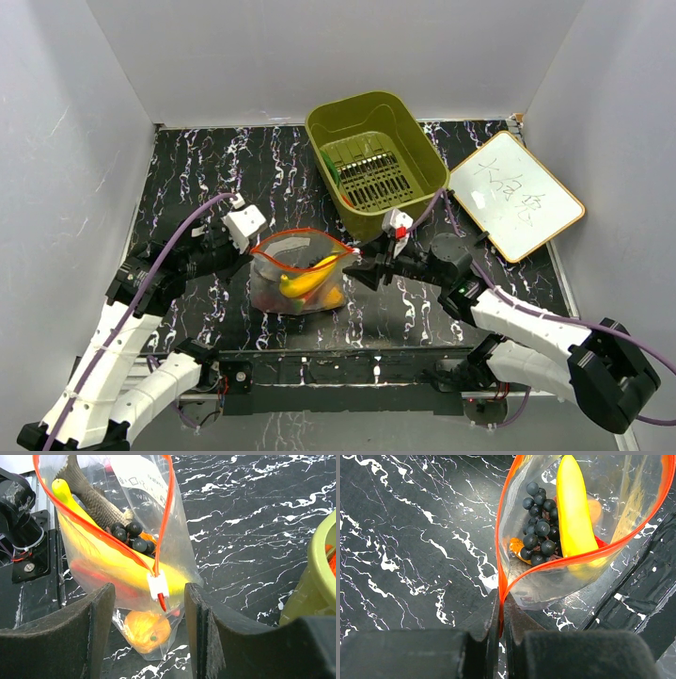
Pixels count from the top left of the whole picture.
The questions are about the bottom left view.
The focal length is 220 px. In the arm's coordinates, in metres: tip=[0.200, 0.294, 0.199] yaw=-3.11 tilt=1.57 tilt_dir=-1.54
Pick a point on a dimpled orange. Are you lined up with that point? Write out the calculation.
Dimpled orange: at (146, 627)
Going straight down, the gripper lands at: (167, 660)
Error right in the image: about -0.021 m
Error up in the image: about 0.024 m
Image right, in the arm's axes = (cos(yaw), sin(yaw)) = (cos(-3.11), sin(-3.11)) = (-1.000, -0.032)
Image up, in the arm's axes = (-sin(yaw), cos(yaw)) = (0.032, -1.000)
Move = error right * image right + error up * image up = -0.021 * (-1.000, -0.032) + 0.024 * (0.032, -1.000) = (0.022, -0.023) m
New position = tip + move = (0.200, 0.294) + (0.022, -0.023) = (0.222, 0.271) m
Length of the move = sqrt(0.022^2 + (-0.023)^2) = 0.032 m
Lined up (within 0.02 m)? 0.032 >= 0.02, so no
